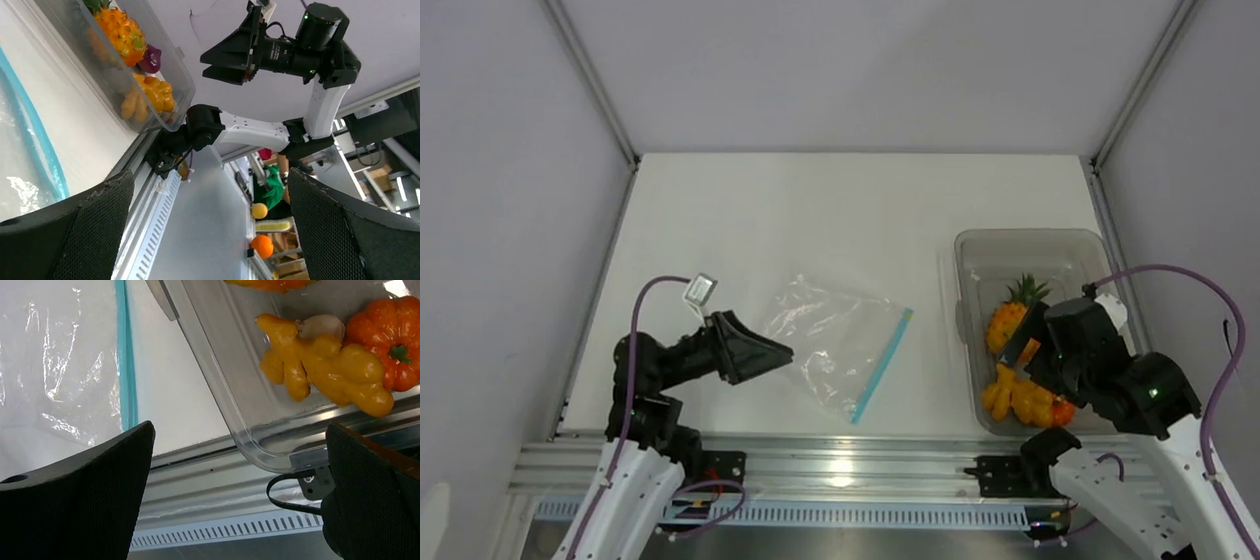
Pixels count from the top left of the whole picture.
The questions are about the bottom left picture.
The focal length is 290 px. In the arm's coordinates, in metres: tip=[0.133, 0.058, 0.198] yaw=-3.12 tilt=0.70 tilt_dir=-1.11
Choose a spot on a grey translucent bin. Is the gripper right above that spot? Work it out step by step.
Grey translucent bin: pixel (222, 384)
Going straight down, the gripper lands at: (290, 383)
Error right in the picture: about -0.054 m
Error up in the picture: about 0.004 m
Picture right, in the arm's axes = (cos(yaw), sin(yaw)) = (cos(-3.12), sin(-3.12)) = (-1.000, -0.022)
Picture up, in the arm's axes = (-sin(yaw), cos(yaw)) = (0.022, -1.000)
Move = error right * picture right + error up * picture up = -0.054 * (-1.000, -0.022) + 0.004 * (0.022, -1.000) = (0.054, -0.003) m
Target = tip + move = (0.133, 0.058) + (0.054, -0.003) = (0.187, 0.055) m
Distance to move = sqrt(0.054^2 + (-0.003)^2) = 0.054 m
Lined up (within 0.02 m)? 0.054 >= 0.02, so no
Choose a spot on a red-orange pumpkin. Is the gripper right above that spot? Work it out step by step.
Red-orange pumpkin: pixel (399, 352)
Going straight down, the gripper lands at: (290, 383)
Error right in the picture: about 0.090 m
Error up in the picture: about 0.034 m
Picture right, in the arm's axes = (cos(yaw), sin(yaw)) = (cos(-3.12), sin(-3.12)) = (-1.000, -0.022)
Picture up, in the arm's axes = (-sin(yaw), cos(yaw)) = (0.022, -1.000)
Move = error right * picture right + error up * picture up = 0.090 * (-1.000, -0.022) + 0.034 * (0.022, -1.000) = (-0.089, -0.036) m
Target = tip + move = (0.133, 0.058) + (-0.089, -0.036) = (0.044, 0.022) m
Distance to move = sqrt((-0.089)^2 + (-0.036)^2) = 0.096 m
Lined up (within 0.02 m)? 0.096 >= 0.02, so no
